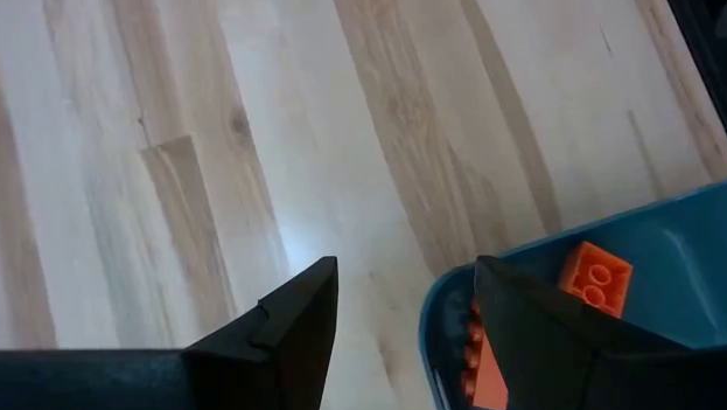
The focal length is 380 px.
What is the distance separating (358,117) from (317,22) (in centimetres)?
8.2

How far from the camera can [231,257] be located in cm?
27.3

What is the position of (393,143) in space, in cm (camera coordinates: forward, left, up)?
(27.5, -2.2, 4.5)

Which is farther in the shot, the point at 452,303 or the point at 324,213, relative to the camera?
the point at 324,213

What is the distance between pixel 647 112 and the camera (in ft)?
0.870

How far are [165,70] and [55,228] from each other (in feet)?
0.472

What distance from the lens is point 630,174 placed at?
0.857ft

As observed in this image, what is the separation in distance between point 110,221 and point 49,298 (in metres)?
0.071

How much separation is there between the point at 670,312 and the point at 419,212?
0.177 meters

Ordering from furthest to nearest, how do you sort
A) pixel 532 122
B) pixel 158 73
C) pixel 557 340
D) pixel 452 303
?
pixel 158 73 → pixel 532 122 → pixel 452 303 → pixel 557 340

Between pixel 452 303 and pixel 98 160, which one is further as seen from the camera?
pixel 98 160

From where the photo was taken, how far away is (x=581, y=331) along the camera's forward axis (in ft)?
0.201

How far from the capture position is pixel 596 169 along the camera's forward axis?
0.263 m

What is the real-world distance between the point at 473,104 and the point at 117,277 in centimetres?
28.9

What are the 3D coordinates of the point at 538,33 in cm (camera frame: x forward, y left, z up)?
(27.7, -13.0, 12.7)

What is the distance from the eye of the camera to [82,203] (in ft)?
0.934

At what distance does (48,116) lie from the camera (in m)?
0.295

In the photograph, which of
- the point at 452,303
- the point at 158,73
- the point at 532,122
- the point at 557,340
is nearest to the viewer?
the point at 557,340

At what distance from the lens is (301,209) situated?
0.274m

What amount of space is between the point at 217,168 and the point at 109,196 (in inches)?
3.35

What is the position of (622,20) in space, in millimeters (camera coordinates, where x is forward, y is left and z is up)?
(274, -192, 136)

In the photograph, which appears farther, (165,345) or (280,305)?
(165,345)

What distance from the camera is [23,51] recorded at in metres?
0.302
